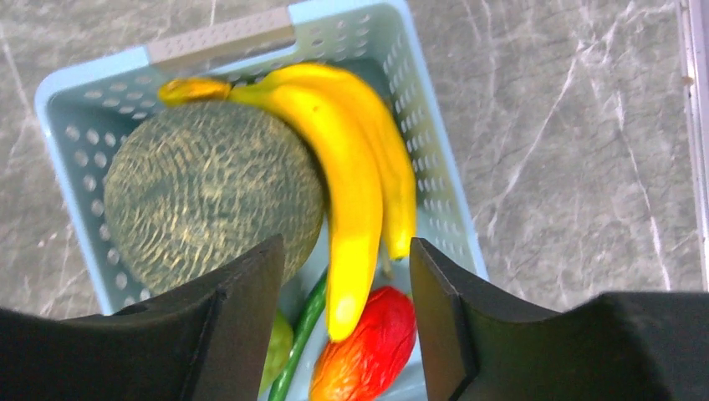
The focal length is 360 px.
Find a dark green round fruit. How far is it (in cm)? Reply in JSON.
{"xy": [215, 187], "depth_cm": 16.5}
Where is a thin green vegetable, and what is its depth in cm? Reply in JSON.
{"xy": [313, 308], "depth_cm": 27.0}
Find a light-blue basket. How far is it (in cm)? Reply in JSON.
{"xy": [94, 99], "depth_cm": 21.1}
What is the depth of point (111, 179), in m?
0.17
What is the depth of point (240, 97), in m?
0.23
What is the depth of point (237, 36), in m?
0.20
